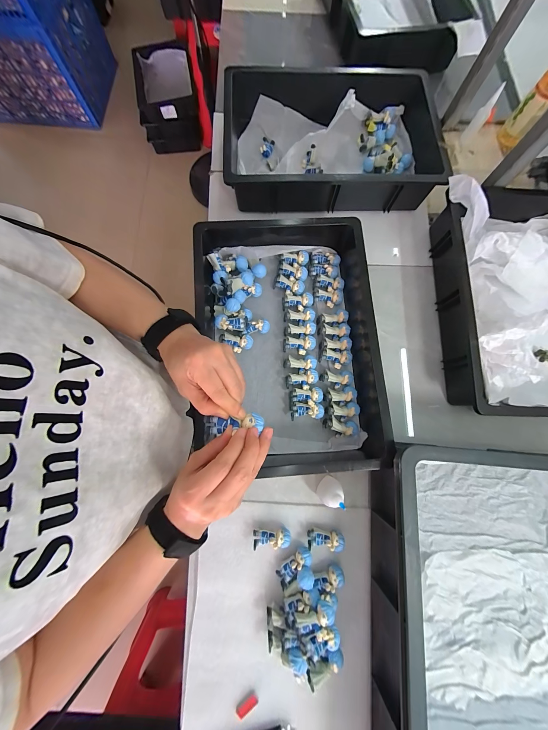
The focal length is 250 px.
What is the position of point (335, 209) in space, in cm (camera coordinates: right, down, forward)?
(13.7, -34.3, 54.0)

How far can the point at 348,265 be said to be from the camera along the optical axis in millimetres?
520

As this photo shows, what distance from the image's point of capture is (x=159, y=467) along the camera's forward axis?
267 mm

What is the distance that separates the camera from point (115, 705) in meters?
0.624

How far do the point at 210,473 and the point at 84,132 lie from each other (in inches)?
92.53

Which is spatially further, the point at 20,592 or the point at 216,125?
the point at 216,125

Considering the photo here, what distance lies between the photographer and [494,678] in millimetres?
397

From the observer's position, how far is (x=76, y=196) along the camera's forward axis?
157.0 cm

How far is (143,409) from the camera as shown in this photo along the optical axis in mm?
253

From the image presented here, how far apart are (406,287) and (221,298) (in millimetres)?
403

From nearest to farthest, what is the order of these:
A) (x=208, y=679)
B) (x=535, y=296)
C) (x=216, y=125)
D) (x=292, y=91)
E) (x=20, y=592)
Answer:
(x=20, y=592) < (x=208, y=679) < (x=535, y=296) < (x=292, y=91) < (x=216, y=125)

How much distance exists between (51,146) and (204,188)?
3.622 feet

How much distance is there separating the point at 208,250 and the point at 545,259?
0.625 metres

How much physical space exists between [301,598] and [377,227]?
72.3 cm

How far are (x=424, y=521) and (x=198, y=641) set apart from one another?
43.3cm

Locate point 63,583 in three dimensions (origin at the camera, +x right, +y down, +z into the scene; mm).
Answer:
(-150, 156, 175)

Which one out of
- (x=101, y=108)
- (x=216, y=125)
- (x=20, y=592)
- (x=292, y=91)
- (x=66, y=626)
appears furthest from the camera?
(x=101, y=108)

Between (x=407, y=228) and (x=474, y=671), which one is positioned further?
(x=407, y=228)

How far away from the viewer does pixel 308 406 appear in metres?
0.453

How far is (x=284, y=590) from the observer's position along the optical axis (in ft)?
1.305

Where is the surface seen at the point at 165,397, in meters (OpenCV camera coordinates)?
(-0.123, 0.037, 0.276)

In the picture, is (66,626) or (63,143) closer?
(66,626)

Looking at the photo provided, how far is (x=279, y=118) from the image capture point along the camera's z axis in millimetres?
602
